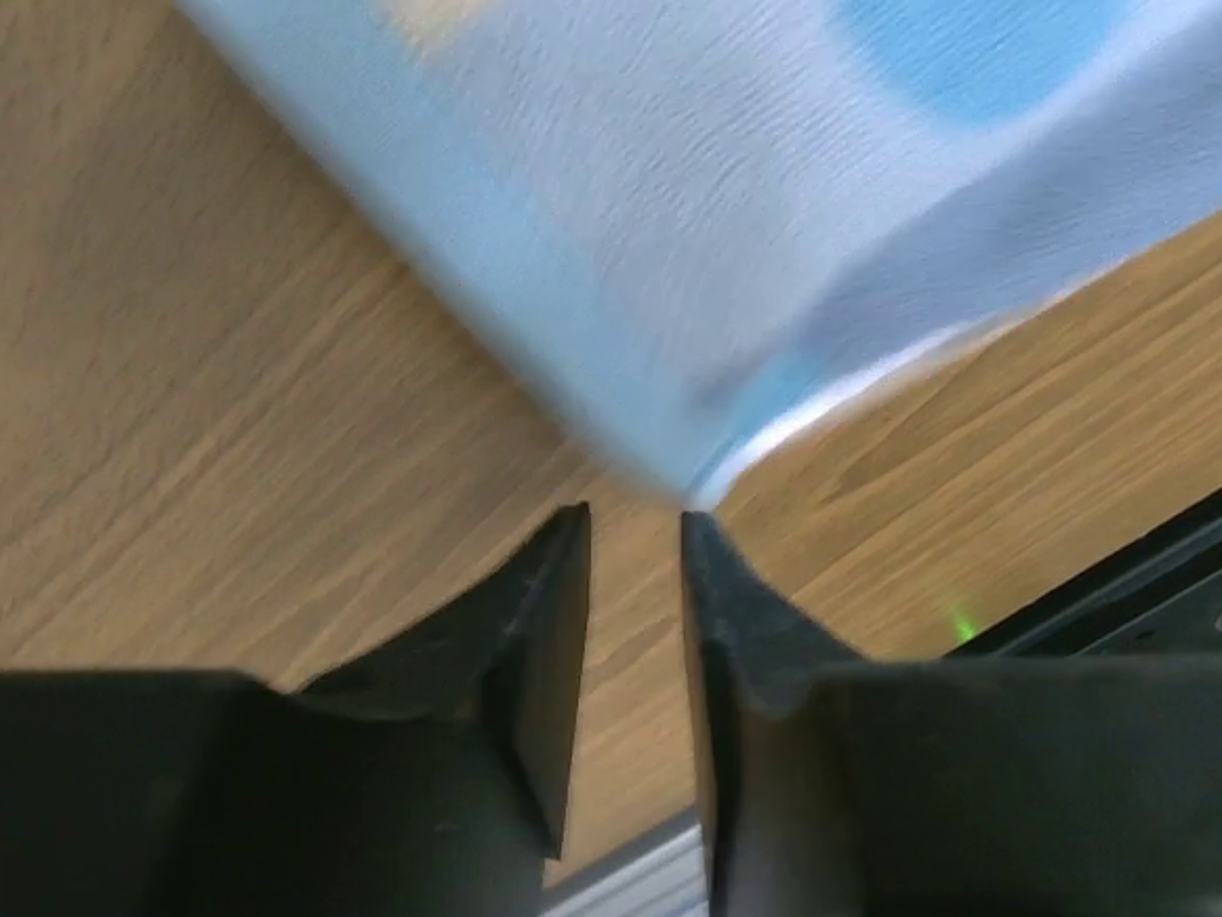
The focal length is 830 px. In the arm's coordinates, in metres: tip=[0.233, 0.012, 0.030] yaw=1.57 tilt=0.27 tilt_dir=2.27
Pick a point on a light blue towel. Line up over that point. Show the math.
Light blue towel: pixel (724, 167)
Going straight down, the gripper lands at: (615, 449)
Gap right in the picture ≈ 0.019 m
Gap up in the picture ≈ 0.058 m
Picture right, in the arm's axes = (cos(yaw), sin(yaw)) = (cos(1.57), sin(1.57)) = (0.001, 1.000)
Picture up, in the arm's axes = (-sin(yaw), cos(yaw)) = (-1.000, 0.001)
Move = gap right × picture right + gap up × picture up = 0.019 × (0.001, 1.000) + 0.058 × (-1.000, 0.001) = (-0.058, 0.019) m
Target = tip + move = (0.233, 0.012) + (-0.058, 0.019) = (0.175, 0.031) m
Distance to move = √((-0.058)² + 0.019²) = 0.061 m
Lined up before moving (within 0.02 m)? 0.061 ≥ 0.02, so no
